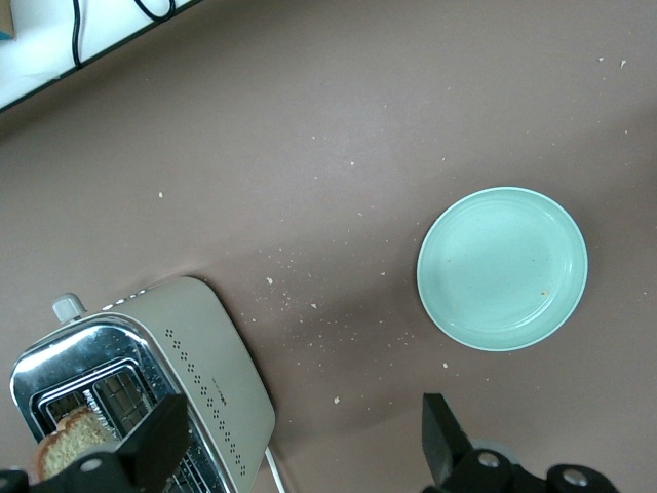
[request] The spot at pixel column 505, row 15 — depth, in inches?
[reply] 17.6 in
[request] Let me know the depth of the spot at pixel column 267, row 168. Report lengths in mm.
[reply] 491 mm
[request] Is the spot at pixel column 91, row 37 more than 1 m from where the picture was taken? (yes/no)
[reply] No
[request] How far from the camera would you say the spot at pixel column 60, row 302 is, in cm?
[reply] 39.7 cm
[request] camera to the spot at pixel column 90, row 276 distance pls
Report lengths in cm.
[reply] 53.0 cm
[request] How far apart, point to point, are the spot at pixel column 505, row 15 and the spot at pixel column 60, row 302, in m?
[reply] 0.569 m
